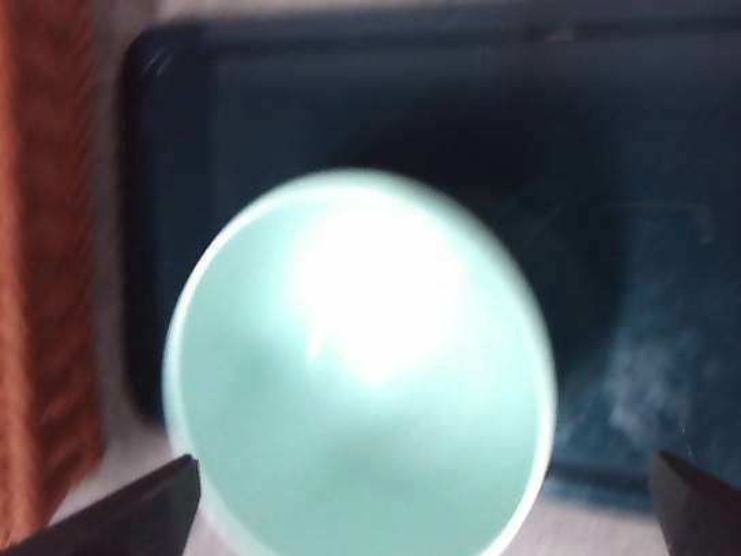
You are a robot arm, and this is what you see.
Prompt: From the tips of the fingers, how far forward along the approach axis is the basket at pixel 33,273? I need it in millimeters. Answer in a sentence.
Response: In the gripper's forward direction, the gap from the tips to the basket at pixel 33,273 measures 107 millimeters.

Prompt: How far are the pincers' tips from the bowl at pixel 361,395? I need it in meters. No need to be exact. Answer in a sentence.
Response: The bowl at pixel 361,395 lies roughly 0.12 meters from the fingertips.

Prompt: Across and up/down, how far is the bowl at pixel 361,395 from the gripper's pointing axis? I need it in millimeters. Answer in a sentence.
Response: To line the gripper up with the bowl at pixel 361,395 in its own frame, it should move 25 millimeters to the left and 39 millimeters down.

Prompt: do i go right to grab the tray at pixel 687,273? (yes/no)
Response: Yes.

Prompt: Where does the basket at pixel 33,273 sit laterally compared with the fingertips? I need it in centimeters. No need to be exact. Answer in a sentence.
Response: The lateral offset of the basket at pixel 33,273 from the gripper fingertips is 14 centimeters to the left.

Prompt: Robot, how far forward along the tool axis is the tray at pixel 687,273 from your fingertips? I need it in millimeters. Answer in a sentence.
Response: In the pointing direction, the distance still to close between the jaws and the tray at pixel 687,273 is 81 millimeters.

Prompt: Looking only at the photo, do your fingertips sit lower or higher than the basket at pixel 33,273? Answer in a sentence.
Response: The fingertips are lower in the photo.

